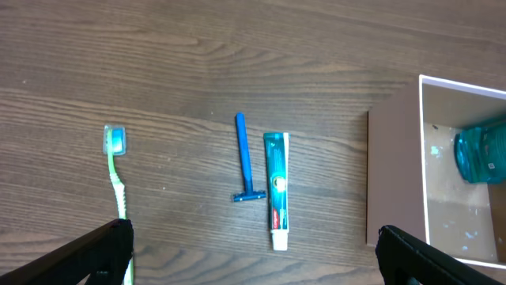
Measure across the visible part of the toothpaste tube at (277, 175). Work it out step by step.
Physical span ≈ 14.3 cm
Opposite edges: (277, 133), (277, 250)
Span in pixels = 250 − 133 = 117 px
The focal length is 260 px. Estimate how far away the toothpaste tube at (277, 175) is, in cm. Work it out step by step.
Distance from the camera = focal length × physical span / span in pixels = 260 × 14.3 / 117 = 31.8 cm
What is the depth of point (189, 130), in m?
0.333
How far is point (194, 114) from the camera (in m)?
0.339
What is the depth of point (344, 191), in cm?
33.6
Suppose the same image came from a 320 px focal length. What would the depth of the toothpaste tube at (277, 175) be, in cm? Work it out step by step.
Distance from the camera = focal length × physical span / span in pixels = 320 × 14.3 / 117 = 39.1 cm
